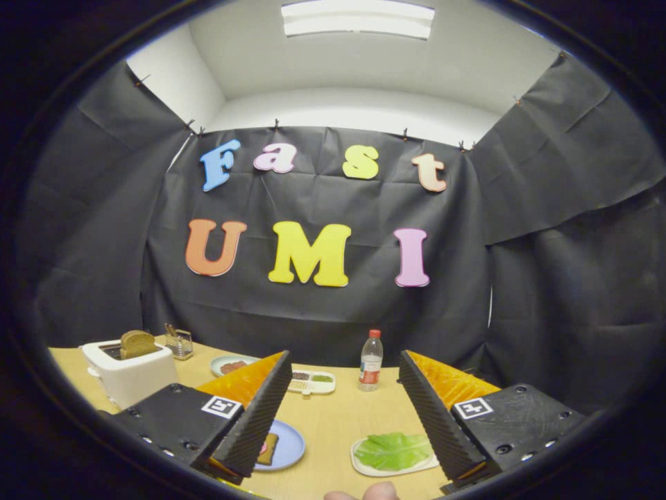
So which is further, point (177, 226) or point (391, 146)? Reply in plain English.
When point (177, 226) and point (391, 146) are compared by camera distance, the farther is point (391, 146).
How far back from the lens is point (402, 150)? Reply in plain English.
The distance from the camera to point (402, 150) is 1.173m.
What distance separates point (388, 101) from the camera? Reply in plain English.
The range from the camera to point (388, 101) is 1.350m.
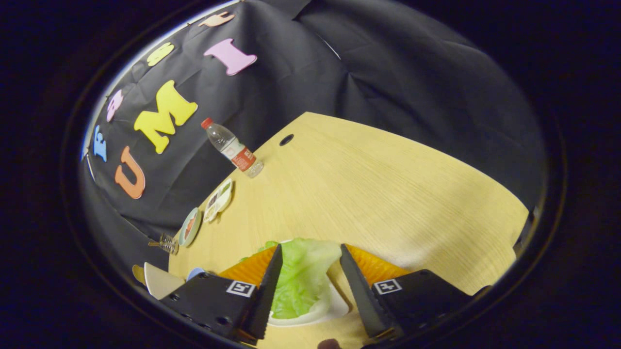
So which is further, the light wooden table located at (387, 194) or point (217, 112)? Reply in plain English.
When the light wooden table located at (387, 194) and point (217, 112) are compared by camera distance, the farther is point (217, 112).
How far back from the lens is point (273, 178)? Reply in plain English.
The distance from the camera to point (273, 178) is 0.361m.
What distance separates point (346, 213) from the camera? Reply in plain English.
The range from the camera to point (346, 213) is 0.197m.
